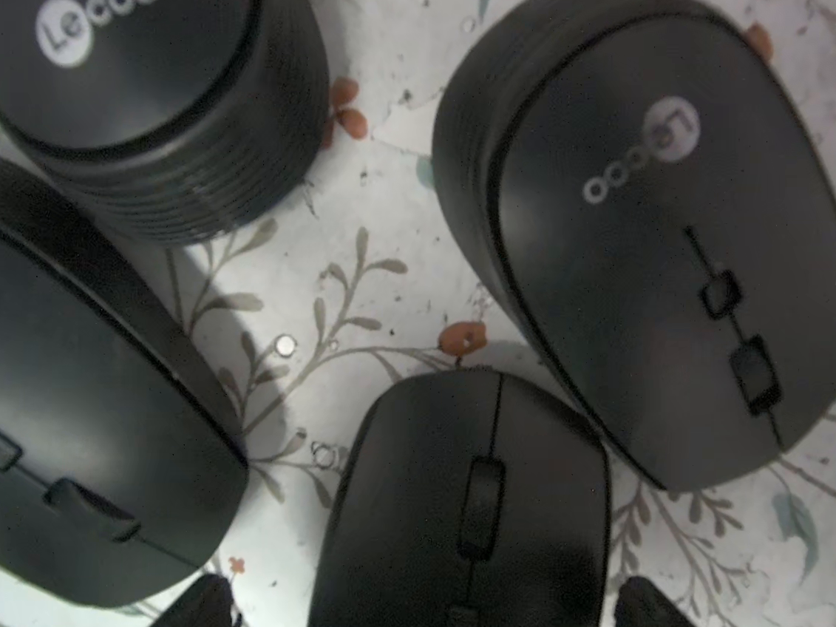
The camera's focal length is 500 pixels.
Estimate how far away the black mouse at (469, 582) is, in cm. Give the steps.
True size ≈ 5.6 cm
Endpoints: (319, 562), (602, 601)
Apparent size = √((602 - 319)² + (601 - 562)²) = 286 px
Distance from the camera = focal length · true size / apparent size = 500 · 5.6 / 286 = 9.8 cm
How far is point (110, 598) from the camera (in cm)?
10.7
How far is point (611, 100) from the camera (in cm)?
7.7
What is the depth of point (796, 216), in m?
0.084
